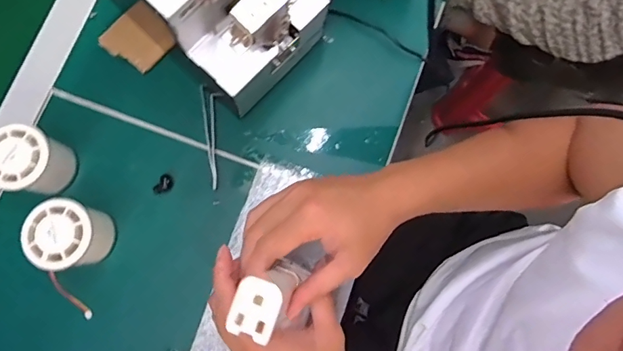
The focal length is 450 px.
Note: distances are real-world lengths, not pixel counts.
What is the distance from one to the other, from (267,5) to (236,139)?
0.138 m

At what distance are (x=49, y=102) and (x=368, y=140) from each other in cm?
33.0

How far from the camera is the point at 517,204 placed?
0.418 m

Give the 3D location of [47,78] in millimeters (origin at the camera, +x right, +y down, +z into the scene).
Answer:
(-275, -101, 467)

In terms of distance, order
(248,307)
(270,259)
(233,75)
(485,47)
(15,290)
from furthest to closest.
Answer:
1. (485,47)
2. (15,290)
3. (233,75)
4. (270,259)
5. (248,307)

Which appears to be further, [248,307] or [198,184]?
[198,184]

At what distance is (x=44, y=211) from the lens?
390mm

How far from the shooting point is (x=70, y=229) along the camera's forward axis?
15.20 inches

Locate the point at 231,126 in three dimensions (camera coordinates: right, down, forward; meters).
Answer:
(-0.080, -0.050, 0.454)

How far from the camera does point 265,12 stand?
0.372 m

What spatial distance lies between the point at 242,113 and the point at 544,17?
54.0 centimetres

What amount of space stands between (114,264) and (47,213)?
0.275 feet

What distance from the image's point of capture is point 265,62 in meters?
0.389

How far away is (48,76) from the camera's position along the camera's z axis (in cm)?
46.7

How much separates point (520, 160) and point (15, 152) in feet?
1.475

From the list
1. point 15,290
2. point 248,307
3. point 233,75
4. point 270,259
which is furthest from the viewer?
point 15,290

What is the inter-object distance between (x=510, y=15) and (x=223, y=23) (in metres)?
0.547

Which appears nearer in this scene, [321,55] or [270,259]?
[270,259]

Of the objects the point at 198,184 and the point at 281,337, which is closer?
the point at 281,337

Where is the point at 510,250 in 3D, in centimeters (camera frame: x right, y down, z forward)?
(18.9, 7.1, 43.1)

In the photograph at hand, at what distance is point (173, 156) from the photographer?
0.453 metres

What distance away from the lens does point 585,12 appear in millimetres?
671

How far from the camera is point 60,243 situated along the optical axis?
0.383 m
